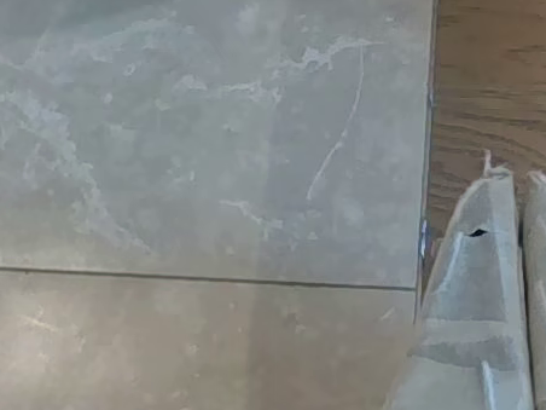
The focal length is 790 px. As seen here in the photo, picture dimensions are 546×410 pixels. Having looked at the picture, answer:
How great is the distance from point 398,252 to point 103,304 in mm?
261

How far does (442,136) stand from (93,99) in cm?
32.4

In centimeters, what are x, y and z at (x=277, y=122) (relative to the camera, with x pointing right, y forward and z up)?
(1.0, 72.6, 7.4)

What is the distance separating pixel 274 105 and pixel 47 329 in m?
0.278

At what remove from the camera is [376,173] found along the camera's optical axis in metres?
0.692

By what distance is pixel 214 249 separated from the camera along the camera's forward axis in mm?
708

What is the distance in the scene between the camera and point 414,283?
0.626m

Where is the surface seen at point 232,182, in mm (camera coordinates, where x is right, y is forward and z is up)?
(-29, 720, 20)

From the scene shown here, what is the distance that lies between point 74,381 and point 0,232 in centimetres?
15.3

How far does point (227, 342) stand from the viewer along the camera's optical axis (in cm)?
68.5

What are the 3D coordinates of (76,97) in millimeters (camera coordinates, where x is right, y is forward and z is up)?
(-171, 777, 98)

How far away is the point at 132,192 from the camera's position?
740 millimetres

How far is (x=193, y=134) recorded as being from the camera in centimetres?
74.1

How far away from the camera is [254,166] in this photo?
0.719 m

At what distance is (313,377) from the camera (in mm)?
660

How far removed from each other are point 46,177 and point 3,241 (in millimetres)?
68

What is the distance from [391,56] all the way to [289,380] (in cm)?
30.6

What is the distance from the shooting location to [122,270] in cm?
72.3
